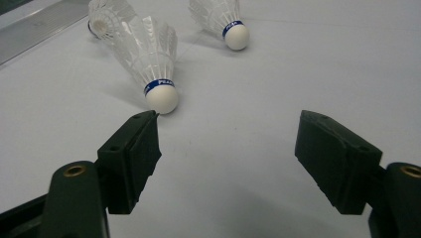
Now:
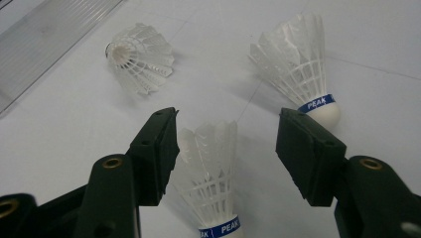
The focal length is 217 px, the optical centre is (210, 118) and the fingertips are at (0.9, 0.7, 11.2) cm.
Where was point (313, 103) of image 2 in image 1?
[229, 25]
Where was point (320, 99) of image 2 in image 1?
[233, 22]
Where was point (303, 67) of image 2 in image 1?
[221, 5]
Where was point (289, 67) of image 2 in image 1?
[212, 6]
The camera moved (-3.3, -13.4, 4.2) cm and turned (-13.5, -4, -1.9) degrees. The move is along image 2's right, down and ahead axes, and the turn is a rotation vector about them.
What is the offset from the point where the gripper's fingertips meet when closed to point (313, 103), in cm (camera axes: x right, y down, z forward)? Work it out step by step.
Same point in image 1: (229, 25)
Lens distortion: small
Corrected for the turn = (229, 25) rotated by (13.5, 4, 1.9) degrees = (253, -44)
Shift in y = -44 - 103 = -147 px
Pixels from centre = -44 - 118 = -162 px
Depth = (focal length × move down - pixels from centre × move ahead) / shift = (217 × (-13.4) - (-162) × 4.2) / (-147) = (-2907.8 - (-680.4)) / (-147) = -2227.4 / (-147) = 15.2 cm
Right of the camera = (x - centre x) × depth / focal length = (313 - 210) × 15.2 / 217 = 7.2 cm
Down from the camera = (y - centre y) × depth / focal length = (103 - 118) × 15.2 / 217 = -1.1 cm
Offset = (right, down, depth) - fingertips = (7.2, -1.1, 15.2) - (0.9, 0.7, 11.2) = (6.3, -1.8, 4.0) cm
Between the fingers? no
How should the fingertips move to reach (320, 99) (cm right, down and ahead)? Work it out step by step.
Same point in image 1: (233, 22)
Lens distortion: small
Corrected for the turn = (233, 22) rotated by (13.5, 4, 1.9) degrees = (258, -48)
Shift in y = -48 - 99 = -147 px
Pixels from centre = -48 - 118 = -166 px
Depth = (focal length × move down - pixels from centre × move ahead) / shift = (217 × (-13.4) - (-166) × 4.2) / (-147) = (-2907.8 - (-697.2)) / (-147) = -2210.6 / (-147) = 15.0 cm
Right of the camera = (x - centre x) × depth / focal length = (320 - 210) × 15.0 / 217 = 7.6 cm
Down from the camera = (y - centre y) × depth / focal length = (99 - 118) × 15.0 / 217 = -1.3 cm
Offset = (right, down, depth) - fingertips = (7.6, -1.3, 15.0) - (0.9, 0.7, 11.2) = (6.7, -2.0, 3.8) cm
Between the fingers? no
